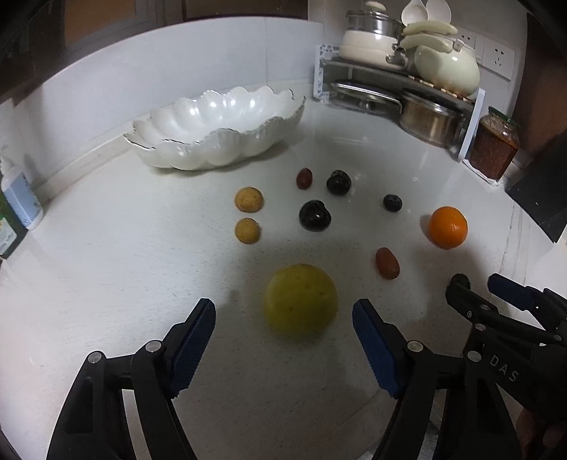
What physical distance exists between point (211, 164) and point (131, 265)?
0.153 m

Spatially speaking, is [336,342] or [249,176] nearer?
[336,342]

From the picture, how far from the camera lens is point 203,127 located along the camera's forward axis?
38.2 cm

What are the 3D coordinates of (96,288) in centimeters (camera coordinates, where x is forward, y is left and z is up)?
(15.8, 18.4, -5.5)

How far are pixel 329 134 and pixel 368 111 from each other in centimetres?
24.5

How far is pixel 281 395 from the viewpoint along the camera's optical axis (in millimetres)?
112

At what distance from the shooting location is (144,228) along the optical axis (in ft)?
0.696

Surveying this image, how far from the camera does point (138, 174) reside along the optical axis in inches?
11.67

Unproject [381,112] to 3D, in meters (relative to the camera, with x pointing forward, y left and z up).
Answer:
(0.515, -0.266, 0.328)

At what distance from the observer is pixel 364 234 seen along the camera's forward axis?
20.4 centimetres

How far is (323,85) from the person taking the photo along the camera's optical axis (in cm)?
50.0

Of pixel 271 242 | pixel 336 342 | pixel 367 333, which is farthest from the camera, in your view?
pixel 271 242

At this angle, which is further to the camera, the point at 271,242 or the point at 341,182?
the point at 341,182

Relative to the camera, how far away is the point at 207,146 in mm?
220

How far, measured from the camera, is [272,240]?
20.0 centimetres

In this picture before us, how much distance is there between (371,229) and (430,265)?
0.229 ft

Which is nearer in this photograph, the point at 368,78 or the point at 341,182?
the point at 341,182

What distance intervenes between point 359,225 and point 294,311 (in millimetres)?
128

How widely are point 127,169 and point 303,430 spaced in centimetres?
42.5

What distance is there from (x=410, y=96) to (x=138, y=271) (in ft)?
1.761

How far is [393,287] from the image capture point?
164 millimetres

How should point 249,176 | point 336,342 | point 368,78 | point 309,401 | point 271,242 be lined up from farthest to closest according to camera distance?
point 368,78 > point 249,176 > point 271,242 > point 336,342 > point 309,401

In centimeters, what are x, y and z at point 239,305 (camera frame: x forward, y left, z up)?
(15.6, 3.2, -5.5)
